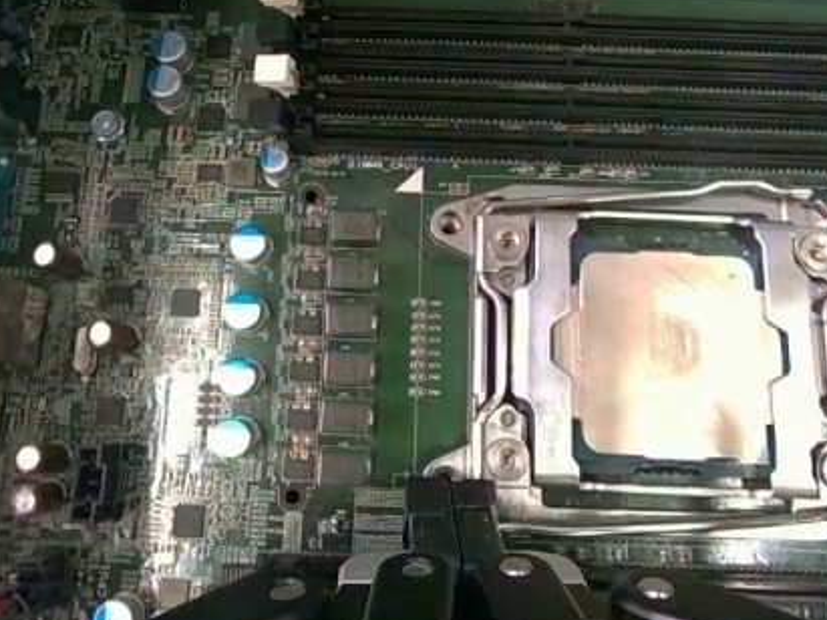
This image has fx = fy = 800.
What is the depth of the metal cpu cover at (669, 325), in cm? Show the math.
True size ≈ 7.4 cm
Edge pixels: (668, 533), (671, 193)
Size in the image = sqrt((671 - 668)^2 + (533 - 193)^2) = 340 px
Distance from the camera = focal length * true size / size in the image = 800 * 7.4 / 340 = 17.4 cm
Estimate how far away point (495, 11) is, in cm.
19.5
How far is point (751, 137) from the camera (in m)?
0.188
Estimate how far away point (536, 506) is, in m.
0.166
